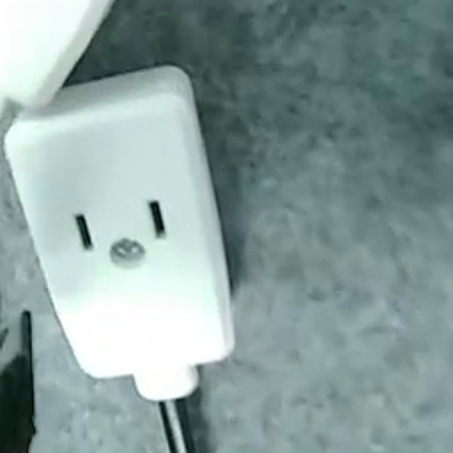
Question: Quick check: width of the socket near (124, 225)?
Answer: It measures about 30 millimetres.

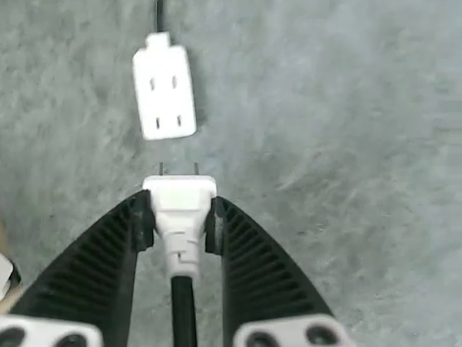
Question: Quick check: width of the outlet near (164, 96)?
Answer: It measures about 31 millimetres.

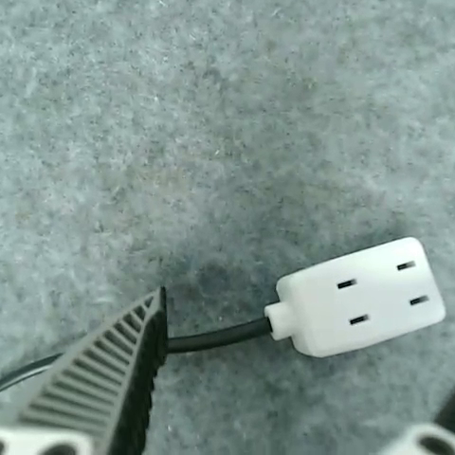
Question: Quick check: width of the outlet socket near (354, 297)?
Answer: It measures about 30 millimetres.

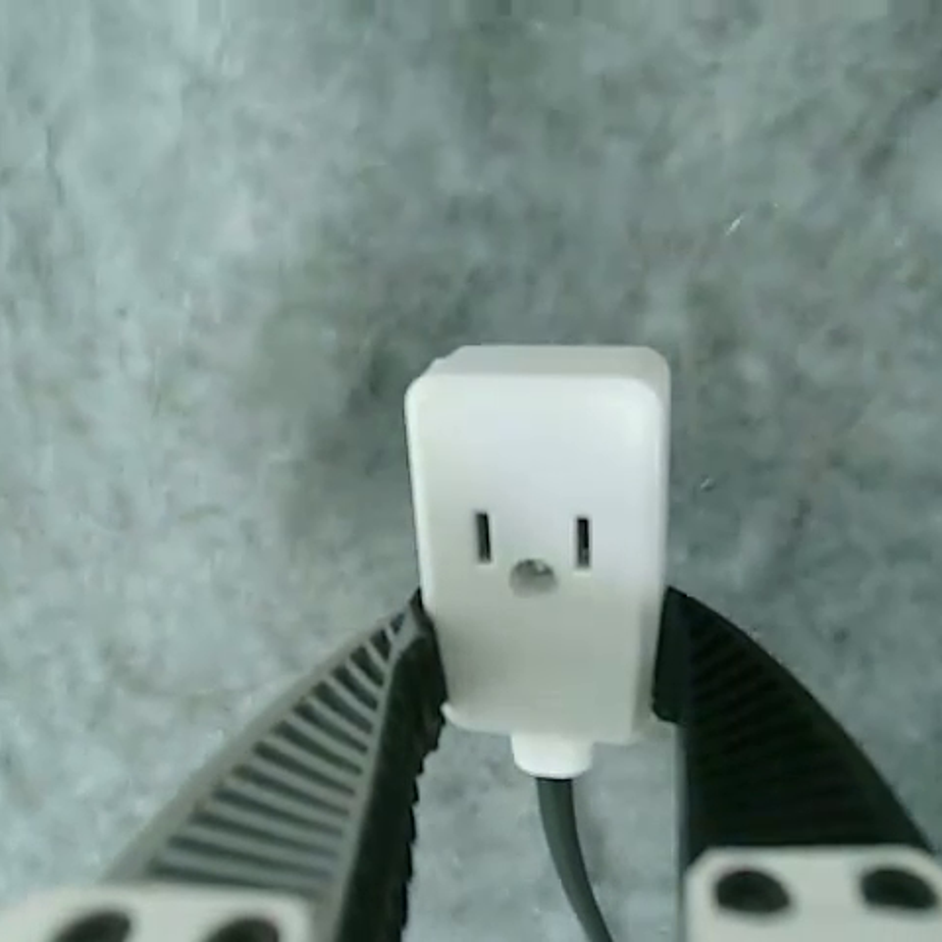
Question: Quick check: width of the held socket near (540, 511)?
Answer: It measures about 32 millimetres.

